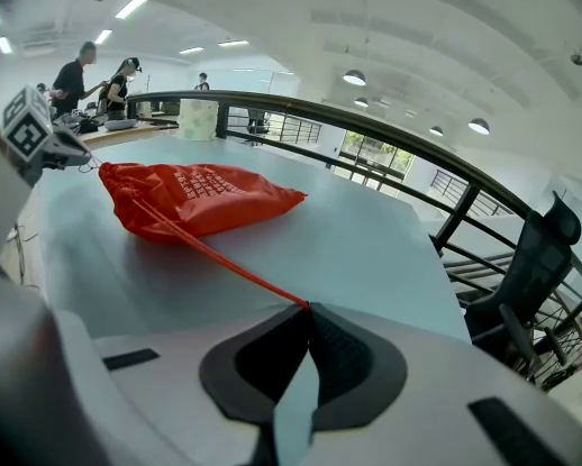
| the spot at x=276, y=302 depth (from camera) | 18.1 centimetres |
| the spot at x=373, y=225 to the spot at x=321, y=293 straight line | 24.5 centimetres |
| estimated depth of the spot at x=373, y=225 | 36.4 centimetres |
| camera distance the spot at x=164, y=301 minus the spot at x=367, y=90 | -373.3 centimetres |
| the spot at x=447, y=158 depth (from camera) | 47.9 centimetres |
